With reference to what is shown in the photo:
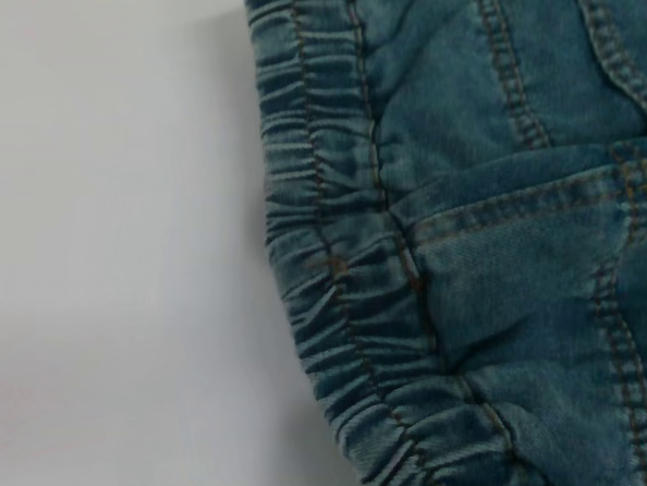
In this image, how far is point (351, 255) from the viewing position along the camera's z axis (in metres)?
0.232

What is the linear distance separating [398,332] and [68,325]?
0.119 m

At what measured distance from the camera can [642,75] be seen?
262 millimetres

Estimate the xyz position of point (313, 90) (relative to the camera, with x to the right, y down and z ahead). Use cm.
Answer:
(-0.4, -5.9, 25.6)

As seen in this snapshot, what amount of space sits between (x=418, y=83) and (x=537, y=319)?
10.0 centimetres

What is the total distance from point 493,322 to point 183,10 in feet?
0.598

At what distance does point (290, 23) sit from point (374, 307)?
4.55 inches

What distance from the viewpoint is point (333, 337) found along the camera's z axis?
0.224 meters

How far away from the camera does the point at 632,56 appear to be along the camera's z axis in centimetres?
26.6

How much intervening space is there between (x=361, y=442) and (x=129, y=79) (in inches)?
6.78

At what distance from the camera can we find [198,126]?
10.46 inches

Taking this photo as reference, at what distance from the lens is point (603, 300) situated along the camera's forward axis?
0.227 m

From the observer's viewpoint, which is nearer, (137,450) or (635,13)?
(137,450)

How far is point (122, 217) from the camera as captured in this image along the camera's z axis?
0.253 meters

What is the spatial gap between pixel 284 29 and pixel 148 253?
0.100m

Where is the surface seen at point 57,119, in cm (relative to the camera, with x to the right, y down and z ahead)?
(-10.8, -5.0, 26.9)

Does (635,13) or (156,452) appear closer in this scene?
(156,452)

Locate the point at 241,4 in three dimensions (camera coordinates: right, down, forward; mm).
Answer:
(-35, -102, 285)

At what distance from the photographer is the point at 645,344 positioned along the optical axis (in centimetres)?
22.3

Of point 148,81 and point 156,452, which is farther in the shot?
point 148,81

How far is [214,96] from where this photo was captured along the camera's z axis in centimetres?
27.0
